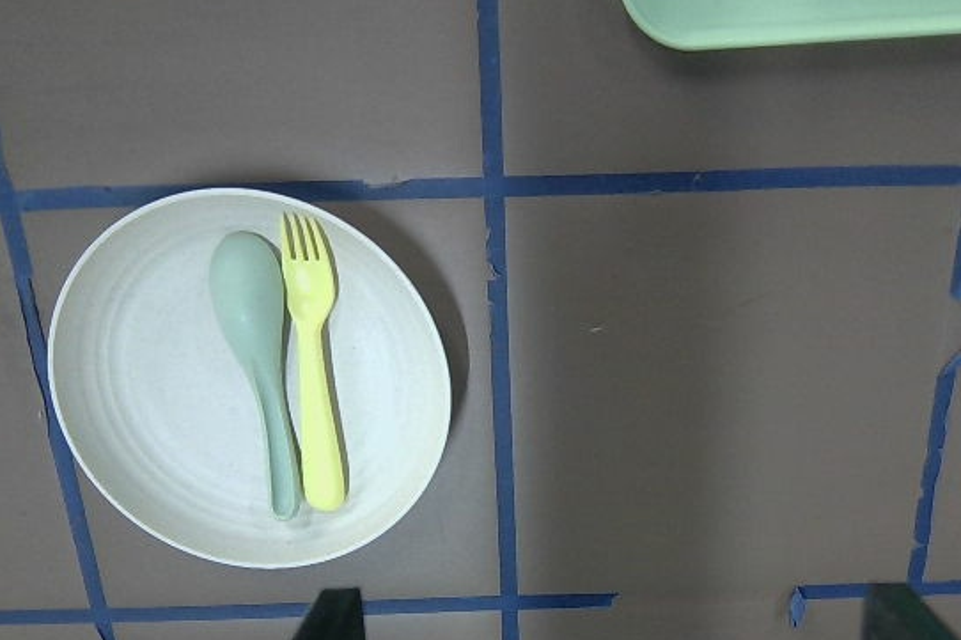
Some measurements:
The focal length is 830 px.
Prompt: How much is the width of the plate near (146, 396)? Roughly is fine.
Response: 20cm

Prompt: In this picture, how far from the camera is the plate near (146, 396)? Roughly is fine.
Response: 44cm

